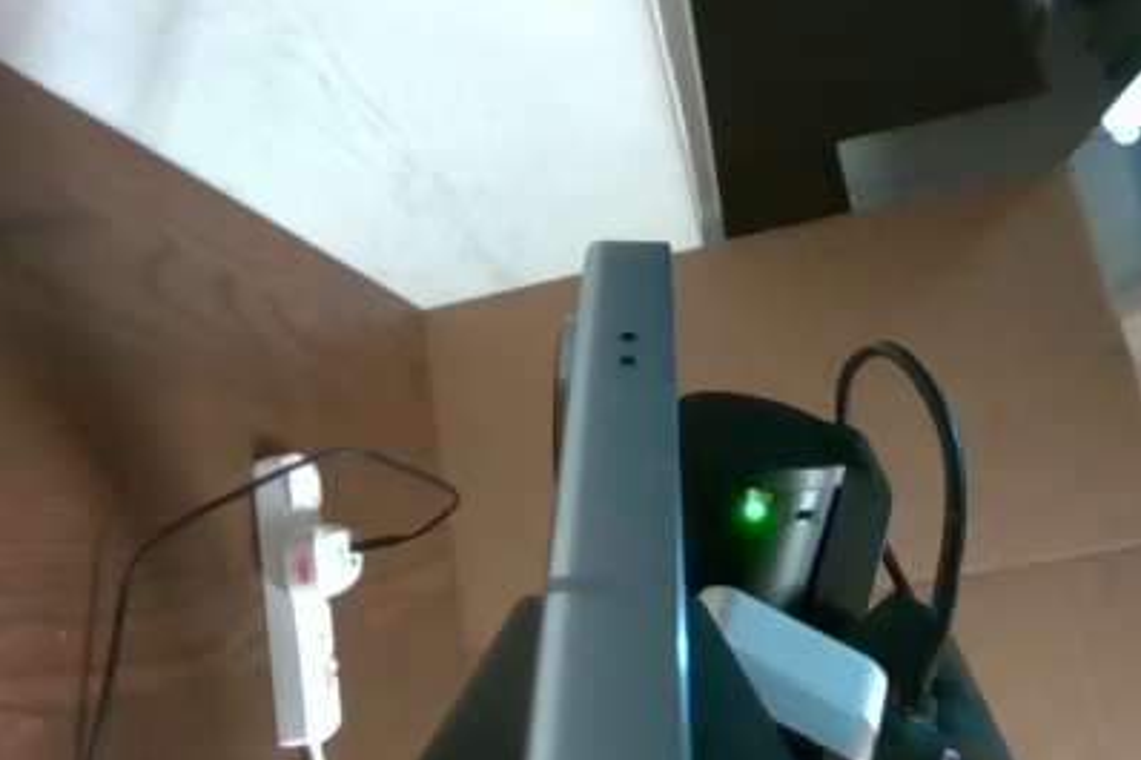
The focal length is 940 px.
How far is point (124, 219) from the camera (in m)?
0.597
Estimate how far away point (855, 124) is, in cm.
87.0
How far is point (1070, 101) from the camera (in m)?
0.915
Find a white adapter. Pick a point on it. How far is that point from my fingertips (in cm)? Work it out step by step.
Where the fingertips would meet: pixel (592, 653), depth ~ 9.5 cm
White adapter: pixel (311, 560), depth ~ 66.1 cm
Ahead = object depth - fingertip depth = 66.1 - 9.5 = 56.6 cm
Right of the fingertips ~ -20.6 cm
Down from the fingertips ~ 13.5 cm
Straight-line distance = sqrt(ahead**2 + right**2 + down**2) = sqrt(56.6**2 + (-20.6)**2 + 13.5**2) = 61.7 cm
